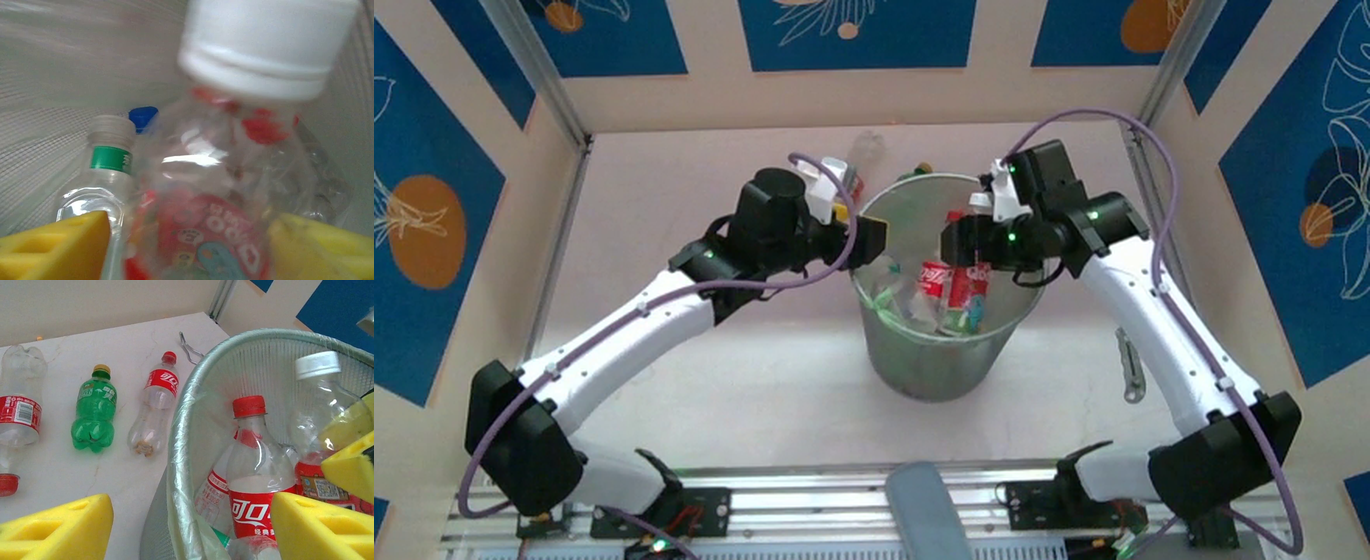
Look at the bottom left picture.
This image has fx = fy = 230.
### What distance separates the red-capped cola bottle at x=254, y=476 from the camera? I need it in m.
The depth is 0.20 m.

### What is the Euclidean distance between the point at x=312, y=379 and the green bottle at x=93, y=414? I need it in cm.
Close to 29 cm.

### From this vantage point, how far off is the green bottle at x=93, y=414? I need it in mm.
Its depth is about 340 mm.

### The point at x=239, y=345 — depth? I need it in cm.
Close to 17 cm.

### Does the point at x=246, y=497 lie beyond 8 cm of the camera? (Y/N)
Y

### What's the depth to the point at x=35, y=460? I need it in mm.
It's 331 mm away.

